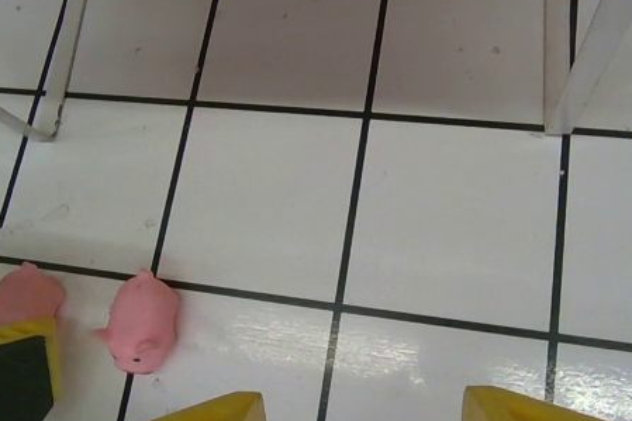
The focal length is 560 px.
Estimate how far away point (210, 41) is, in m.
0.32
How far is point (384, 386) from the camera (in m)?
0.26
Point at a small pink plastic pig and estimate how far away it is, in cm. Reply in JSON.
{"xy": [140, 334], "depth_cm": 25.6}
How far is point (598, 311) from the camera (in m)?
0.25
